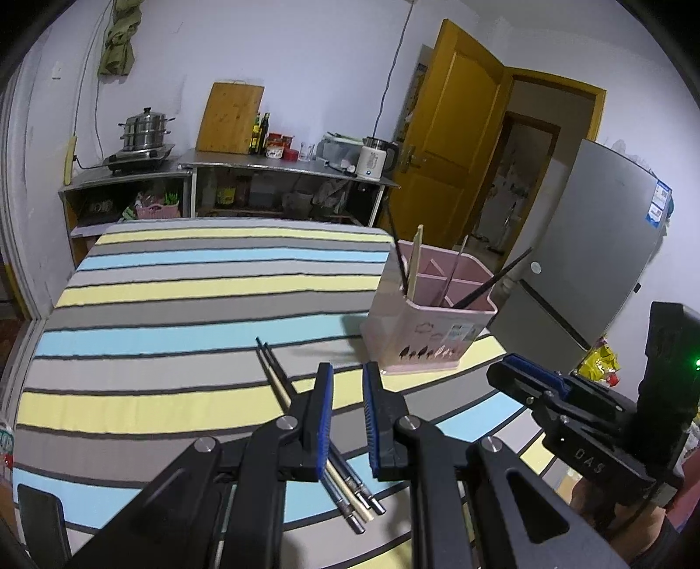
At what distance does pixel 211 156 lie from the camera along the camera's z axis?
1088 millimetres

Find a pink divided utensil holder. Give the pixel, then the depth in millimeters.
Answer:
[431,324], 293 millimeters

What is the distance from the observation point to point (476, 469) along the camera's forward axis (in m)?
0.058

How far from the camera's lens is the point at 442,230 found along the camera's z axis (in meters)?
1.936

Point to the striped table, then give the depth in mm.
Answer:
(175, 307), 321 mm

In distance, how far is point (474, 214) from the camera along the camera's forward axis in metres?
3.028

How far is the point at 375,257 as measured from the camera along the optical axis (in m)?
0.601

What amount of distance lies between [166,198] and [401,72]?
164.9cm

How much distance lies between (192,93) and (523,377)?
1.753 m

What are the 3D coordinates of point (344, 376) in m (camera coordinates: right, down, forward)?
(-0.002, 0.091, 0.312)

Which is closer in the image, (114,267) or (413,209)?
(114,267)

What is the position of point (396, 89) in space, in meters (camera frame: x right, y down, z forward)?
(0.340, -1.426, 1.395)

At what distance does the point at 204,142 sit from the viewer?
1171 millimetres

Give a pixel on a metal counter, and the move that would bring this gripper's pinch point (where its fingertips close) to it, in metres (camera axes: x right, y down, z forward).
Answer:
[280, 169], offset (-0.299, -0.633, 0.982)

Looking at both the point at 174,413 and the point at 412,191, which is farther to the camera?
the point at 412,191

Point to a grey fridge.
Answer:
(604, 245)

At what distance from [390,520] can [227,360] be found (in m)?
0.242

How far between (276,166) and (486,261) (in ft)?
9.303

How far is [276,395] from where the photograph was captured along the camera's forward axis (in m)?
0.267

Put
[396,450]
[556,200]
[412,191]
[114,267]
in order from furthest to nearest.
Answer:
1. [556,200]
2. [412,191]
3. [114,267]
4. [396,450]

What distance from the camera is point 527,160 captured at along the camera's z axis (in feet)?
8.402
